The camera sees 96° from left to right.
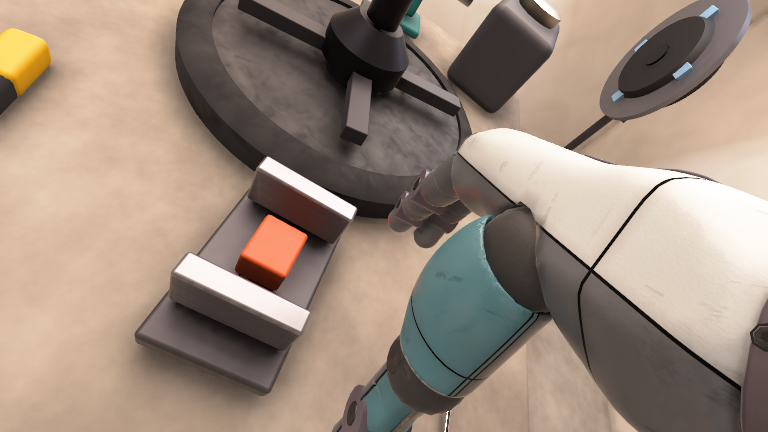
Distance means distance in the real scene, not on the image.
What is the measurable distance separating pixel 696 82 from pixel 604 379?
180.1 centimetres

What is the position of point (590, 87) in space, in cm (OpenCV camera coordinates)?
(157.6, -98.1, 264.3)

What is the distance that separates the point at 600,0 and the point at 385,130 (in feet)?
8.272

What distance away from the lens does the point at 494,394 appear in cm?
48.4

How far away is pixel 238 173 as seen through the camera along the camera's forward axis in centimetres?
47.4

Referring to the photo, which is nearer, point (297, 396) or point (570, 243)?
point (570, 243)

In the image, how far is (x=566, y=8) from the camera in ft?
7.667

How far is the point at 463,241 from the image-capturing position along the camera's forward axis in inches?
3.99

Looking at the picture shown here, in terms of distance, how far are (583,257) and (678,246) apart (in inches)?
0.64

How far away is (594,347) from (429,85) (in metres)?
0.656

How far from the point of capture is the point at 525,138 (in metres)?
0.123

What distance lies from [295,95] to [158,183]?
0.757 feet

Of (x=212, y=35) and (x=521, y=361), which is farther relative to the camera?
(x=521, y=361)

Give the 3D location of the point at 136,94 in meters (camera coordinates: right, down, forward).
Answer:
(-0.330, -0.162, 0.462)

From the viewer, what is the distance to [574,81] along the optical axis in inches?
104.01

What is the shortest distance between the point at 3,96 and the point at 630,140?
3.145 meters

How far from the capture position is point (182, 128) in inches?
18.46

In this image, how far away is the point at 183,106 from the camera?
0.488m

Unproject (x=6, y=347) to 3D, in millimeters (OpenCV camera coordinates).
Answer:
(-307, 107, 282)

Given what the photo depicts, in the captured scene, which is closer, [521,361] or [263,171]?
[263,171]

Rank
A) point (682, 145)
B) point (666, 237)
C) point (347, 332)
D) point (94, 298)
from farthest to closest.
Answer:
point (682, 145) → point (347, 332) → point (94, 298) → point (666, 237)

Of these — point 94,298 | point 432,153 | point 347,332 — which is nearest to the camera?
point 94,298

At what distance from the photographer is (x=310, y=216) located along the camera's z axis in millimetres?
406
